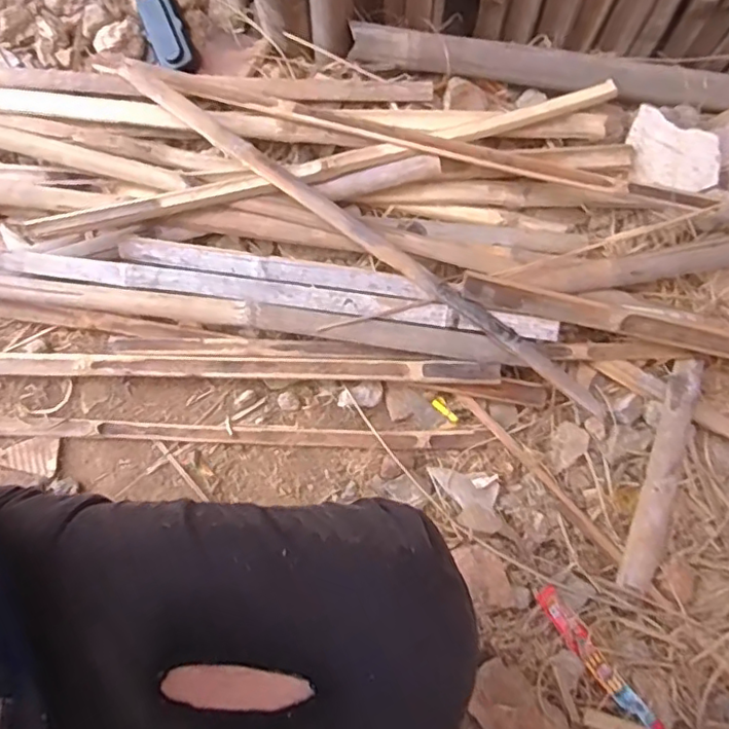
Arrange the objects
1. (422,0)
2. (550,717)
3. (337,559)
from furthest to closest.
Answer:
1. (422,0)
2. (550,717)
3. (337,559)

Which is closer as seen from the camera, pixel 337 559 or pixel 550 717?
pixel 337 559

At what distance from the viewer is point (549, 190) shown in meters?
0.740

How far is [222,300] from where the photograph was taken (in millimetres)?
711

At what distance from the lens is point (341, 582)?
323mm

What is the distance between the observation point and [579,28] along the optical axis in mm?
746

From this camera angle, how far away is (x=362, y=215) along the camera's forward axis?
2.474 ft

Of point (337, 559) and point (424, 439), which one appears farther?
point (424, 439)

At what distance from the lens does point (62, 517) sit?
40.8cm

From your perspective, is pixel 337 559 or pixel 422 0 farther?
pixel 422 0

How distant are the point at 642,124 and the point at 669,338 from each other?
0.854ft

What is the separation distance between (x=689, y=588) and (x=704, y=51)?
637mm

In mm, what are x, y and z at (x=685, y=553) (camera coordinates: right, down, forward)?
(355, 209, 688)

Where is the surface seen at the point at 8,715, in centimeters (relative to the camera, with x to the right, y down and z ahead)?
(-17.6, 17.3, 30.7)

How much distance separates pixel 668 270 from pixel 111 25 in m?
0.772

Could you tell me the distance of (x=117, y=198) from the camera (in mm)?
714

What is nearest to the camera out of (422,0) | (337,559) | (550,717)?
(337,559)

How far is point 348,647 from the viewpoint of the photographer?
302mm

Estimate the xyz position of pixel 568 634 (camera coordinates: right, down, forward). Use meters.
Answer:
(0.221, 0.293, 0.678)

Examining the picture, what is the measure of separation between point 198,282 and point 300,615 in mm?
486

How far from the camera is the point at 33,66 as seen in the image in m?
0.791

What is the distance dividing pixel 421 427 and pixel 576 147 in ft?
1.285

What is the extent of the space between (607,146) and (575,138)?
39mm
